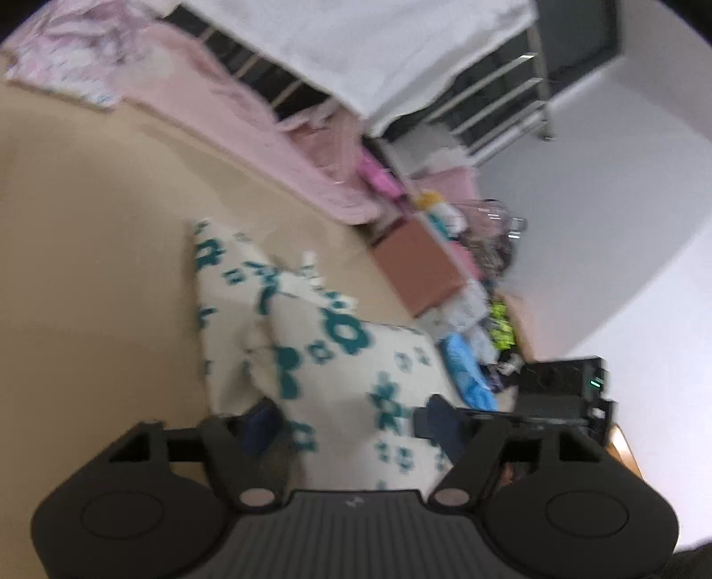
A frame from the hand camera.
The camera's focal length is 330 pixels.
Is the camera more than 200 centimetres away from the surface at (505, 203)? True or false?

false

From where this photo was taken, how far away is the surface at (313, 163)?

72 centimetres

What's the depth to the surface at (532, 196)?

114 centimetres

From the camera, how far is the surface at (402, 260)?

68 centimetres

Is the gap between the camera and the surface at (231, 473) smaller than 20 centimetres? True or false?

true

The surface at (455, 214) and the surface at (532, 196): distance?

73 centimetres

